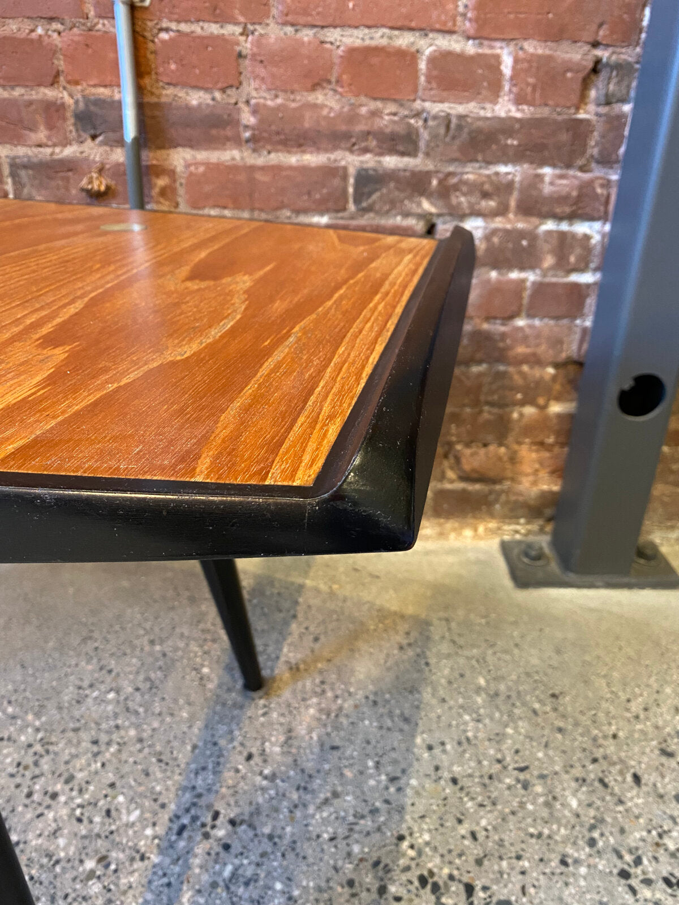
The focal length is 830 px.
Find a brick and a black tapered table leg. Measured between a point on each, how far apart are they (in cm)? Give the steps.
Brick: at (330, 129), depth: about 104.3 cm
Black tapered table leg: at (233, 617), depth: about 96.0 cm
Offset in the image plane: about 61.0 cm
Depth offset = 104.3 - 96.0 = 8.3 cm
Straight-line distance = sqrt(offset in the image plane^2 + depth offset^2) = sqrt(61.0^2 + 8.3^2) = 61.6 cm
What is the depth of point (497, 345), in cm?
115.7
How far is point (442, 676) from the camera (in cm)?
103.1
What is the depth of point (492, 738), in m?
0.948
